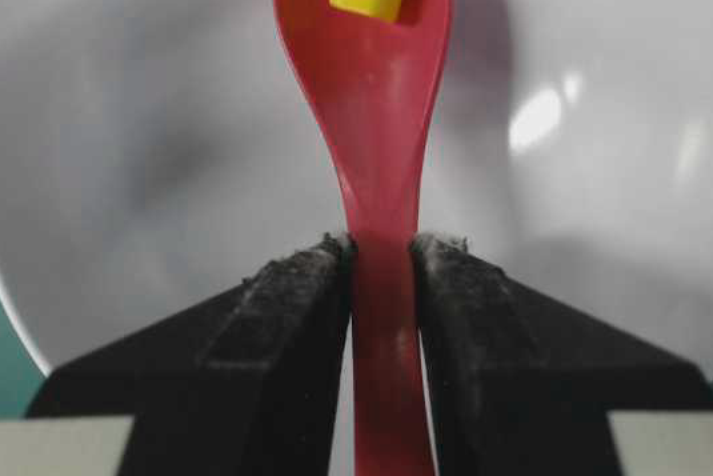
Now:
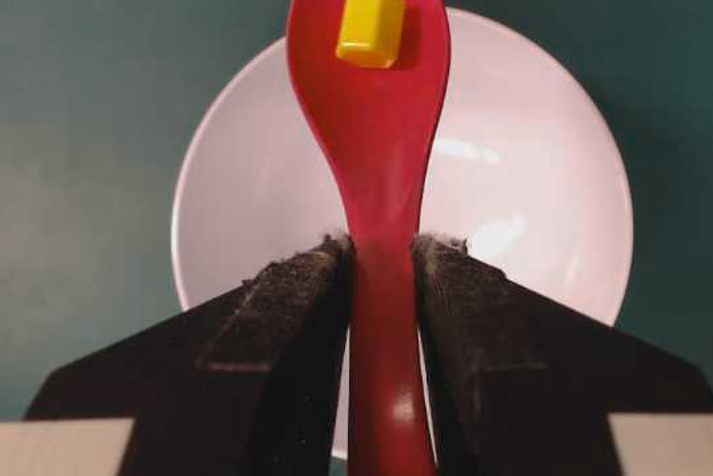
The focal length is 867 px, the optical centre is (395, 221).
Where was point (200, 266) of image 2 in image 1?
[35, 223]
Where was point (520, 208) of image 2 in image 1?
[576, 55]
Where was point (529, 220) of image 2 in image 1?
[594, 74]
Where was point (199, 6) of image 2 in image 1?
out of view
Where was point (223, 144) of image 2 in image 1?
[42, 8]
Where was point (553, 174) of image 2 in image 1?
out of view
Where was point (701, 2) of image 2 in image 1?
out of view
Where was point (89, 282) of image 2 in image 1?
out of view
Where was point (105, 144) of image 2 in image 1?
out of view
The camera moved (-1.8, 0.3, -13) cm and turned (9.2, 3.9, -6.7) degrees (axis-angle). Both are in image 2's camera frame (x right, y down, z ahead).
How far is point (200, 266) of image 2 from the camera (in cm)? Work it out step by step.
Same point in image 1: (35, 223)
Lens distortion: small
With the camera's turn undone = (35, 223) rotated by (-9.2, -3.9, 6.7) degrees = (-46, 318)
Disparity in x = -46 - 200 = -246 px
Pixels from centre = -46 - 395 = -441 px
Depth = (focal length × move right - pixels from centre × move ahead) / disparity = (867 × (-1.8) - (-441) × (-13)) / (-246) = (-1560.6 - 5733) / (-246) = -7293.6 / (-246) = 29.6 cm
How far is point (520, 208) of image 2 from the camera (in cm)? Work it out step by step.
Same point in image 1: (576, 55)
Lens distortion: small
With the camera's turn undone = (576, 55) rotated by (-9.2, -3.9, 6.7) degrees = (522, 215)
Disparity in y = 215 - 208 = 7 px, too small to triangulate
Depth by eye ≈ 32.6 cm
